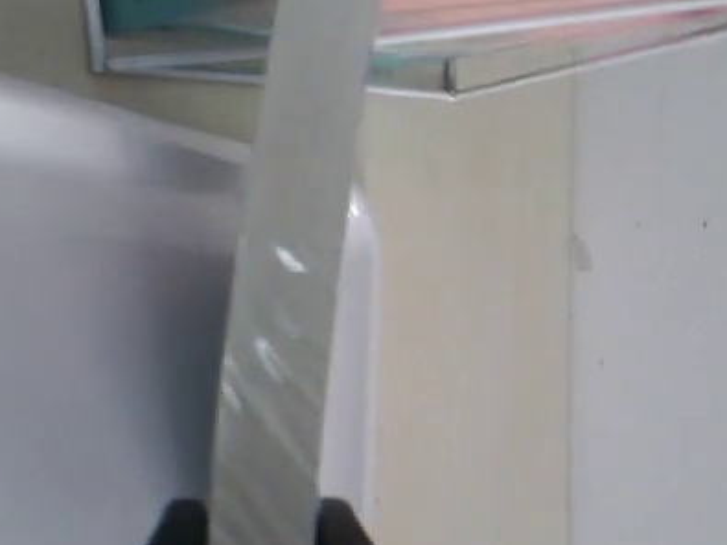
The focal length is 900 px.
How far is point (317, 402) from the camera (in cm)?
9.2
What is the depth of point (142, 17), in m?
0.254
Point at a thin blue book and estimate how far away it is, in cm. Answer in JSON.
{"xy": [276, 347], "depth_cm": 9.2}
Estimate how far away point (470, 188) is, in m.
0.416
